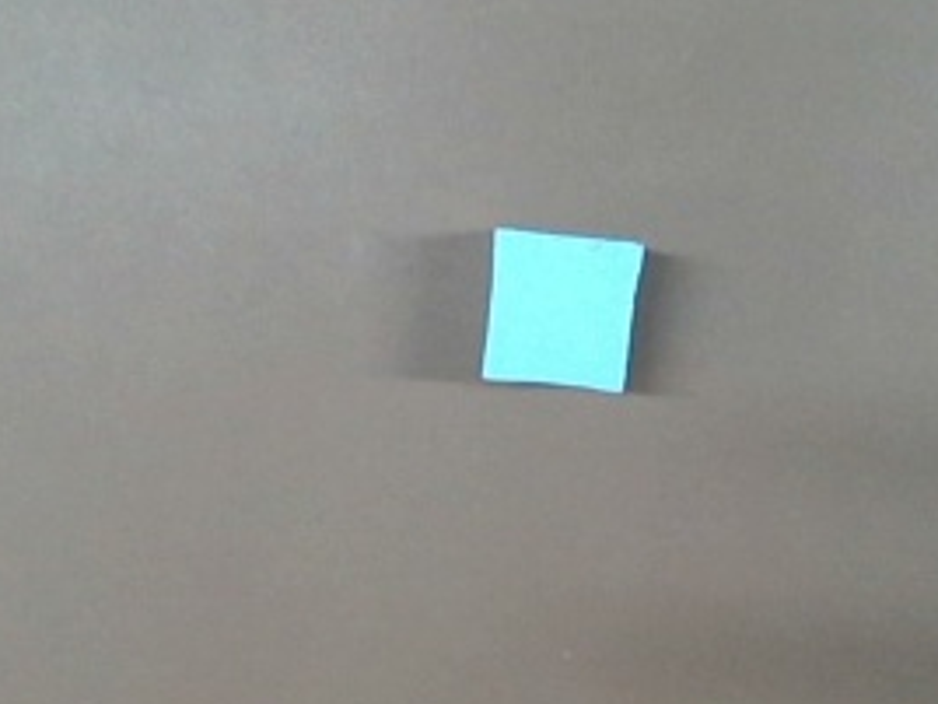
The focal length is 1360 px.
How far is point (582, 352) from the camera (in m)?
0.541
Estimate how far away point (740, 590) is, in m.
0.619
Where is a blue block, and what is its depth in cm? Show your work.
Position in the image: (561, 309)
Edges: (555, 383), (570, 236)
Apparent span = sqrt((570 - 555)^2 + (383 - 236)^2) = 148 px
Real span: about 5.8 cm
Distance = focal length * real span / apparent span = 1360 * 5.8 / 148 = 53.3 cm
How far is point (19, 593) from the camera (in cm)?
64.4
